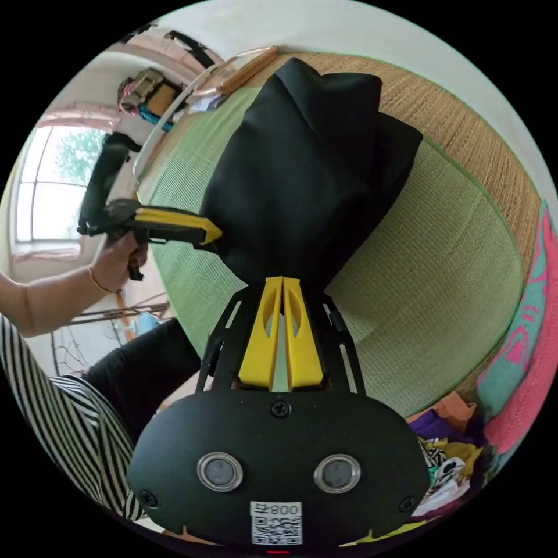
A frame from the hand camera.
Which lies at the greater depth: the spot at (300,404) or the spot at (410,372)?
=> I'd go with the spot at (410,372).
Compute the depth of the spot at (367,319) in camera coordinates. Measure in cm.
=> Its depth is about 25.8 centimeters.
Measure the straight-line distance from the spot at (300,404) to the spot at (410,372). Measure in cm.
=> It comes to 31.5 centimeters.
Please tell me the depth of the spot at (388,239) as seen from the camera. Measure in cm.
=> It's roughly 23.0 centimeters from the lens.
